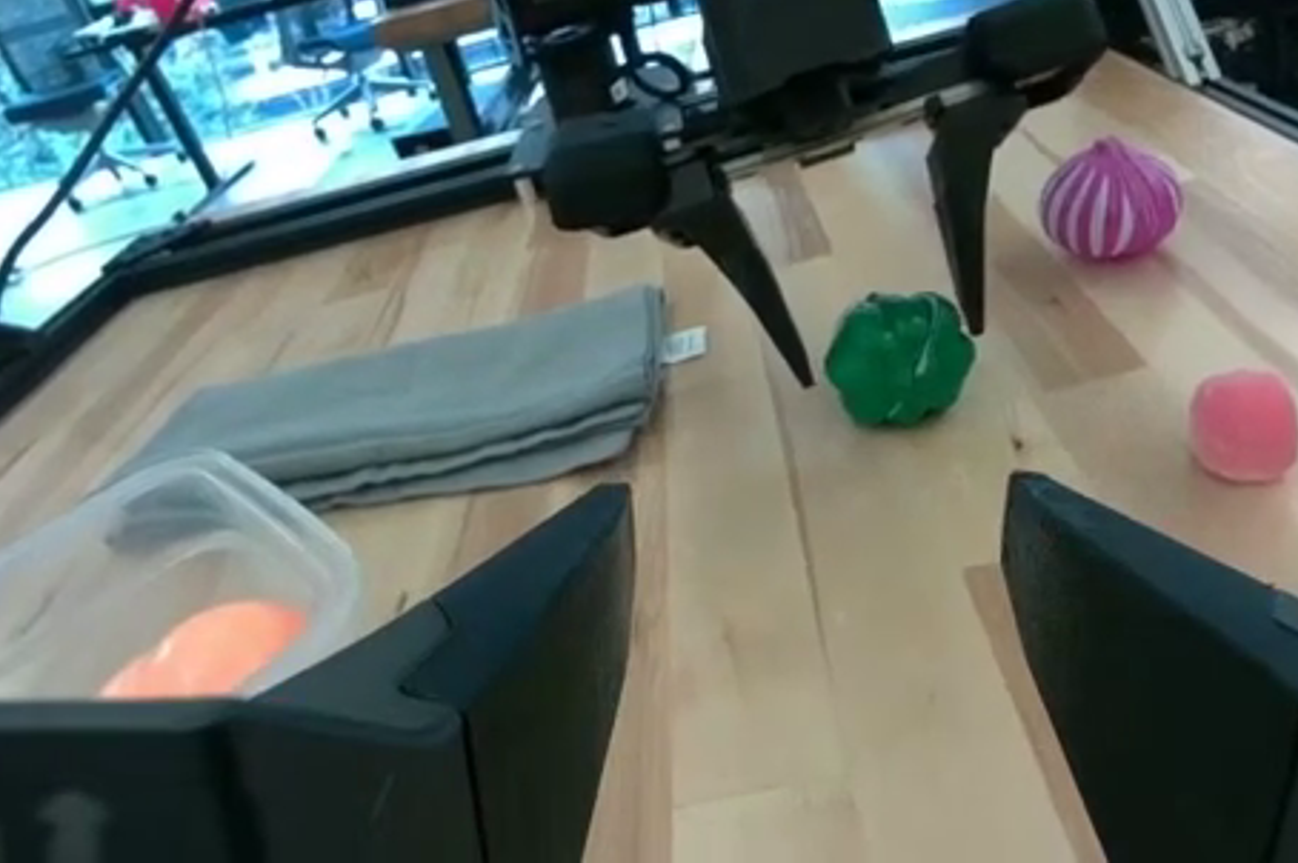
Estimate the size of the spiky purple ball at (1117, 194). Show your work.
Real size ≈ 5.2 cm
Endpoints: (1072, 256), (1150, 151)
Size in the image = √((1150 − 1072)² + (256 − 151)²) = 131 px
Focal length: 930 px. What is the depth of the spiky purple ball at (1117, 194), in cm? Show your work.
Depth = focal length × real size / size in the image = 930 × 5.2 / 131 = 36.9 cm
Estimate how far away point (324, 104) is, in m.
3.574
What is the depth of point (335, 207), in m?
0.704
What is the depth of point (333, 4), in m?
3.416
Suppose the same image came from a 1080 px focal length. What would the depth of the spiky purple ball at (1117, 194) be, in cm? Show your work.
Depth = focal length × real size / size in the image = 1080 × 5.2 / 131 = 42.9 cm
